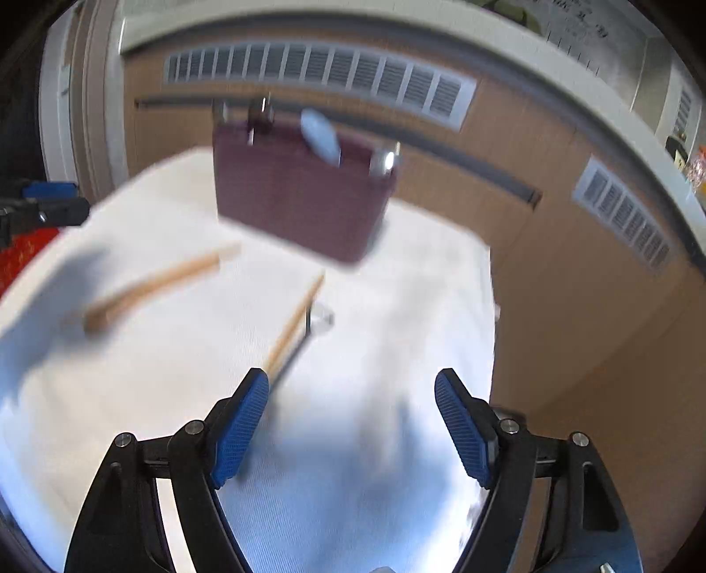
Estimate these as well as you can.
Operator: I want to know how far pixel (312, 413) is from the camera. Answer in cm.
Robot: 16.8 cm
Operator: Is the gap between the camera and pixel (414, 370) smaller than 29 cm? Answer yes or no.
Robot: yes
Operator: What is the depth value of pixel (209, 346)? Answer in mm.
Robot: 181 mm
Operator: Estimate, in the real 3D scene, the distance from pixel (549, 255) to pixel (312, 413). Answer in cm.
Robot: 43.6 cm
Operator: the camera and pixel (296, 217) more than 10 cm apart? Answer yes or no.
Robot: yes
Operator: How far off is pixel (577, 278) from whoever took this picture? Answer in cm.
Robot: 36.7 cm
